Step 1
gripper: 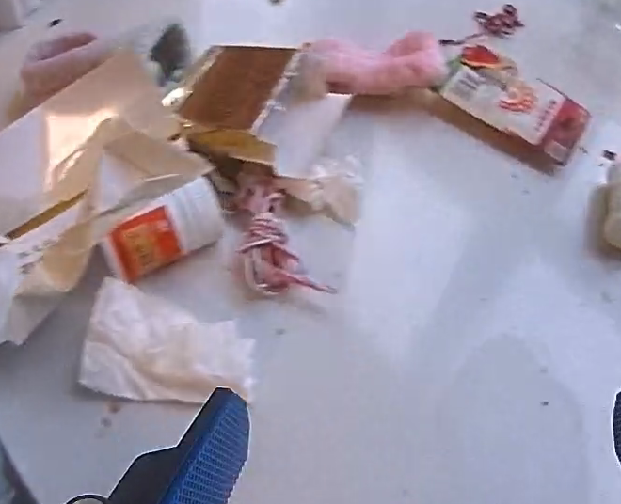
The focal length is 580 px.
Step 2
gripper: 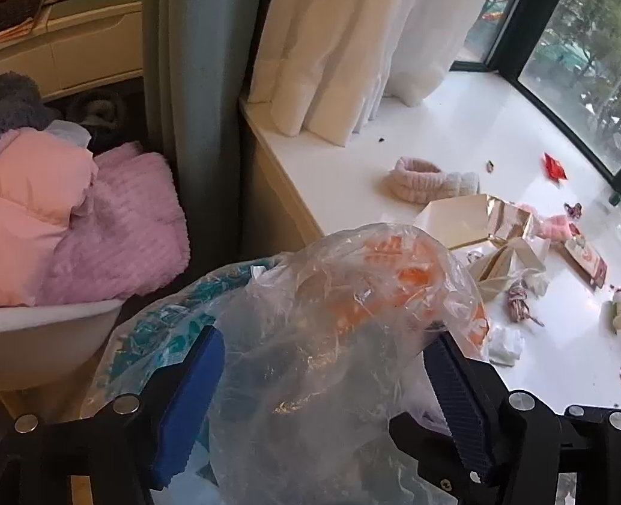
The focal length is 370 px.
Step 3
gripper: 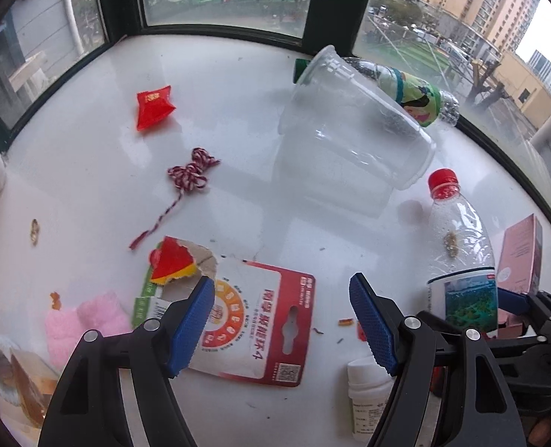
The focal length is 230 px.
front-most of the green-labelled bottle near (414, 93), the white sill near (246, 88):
The green-labelled bottle
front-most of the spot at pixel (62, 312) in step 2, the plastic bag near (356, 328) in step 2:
The plastic bag near (356, 328) in step 2
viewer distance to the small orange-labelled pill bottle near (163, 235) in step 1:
12.1 in
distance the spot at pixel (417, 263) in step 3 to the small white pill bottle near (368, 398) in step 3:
4.7 in
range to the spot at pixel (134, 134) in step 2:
21.3 in
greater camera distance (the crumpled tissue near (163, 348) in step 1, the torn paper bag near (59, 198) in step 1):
The torn paper bag
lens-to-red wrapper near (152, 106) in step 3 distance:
7.8 in
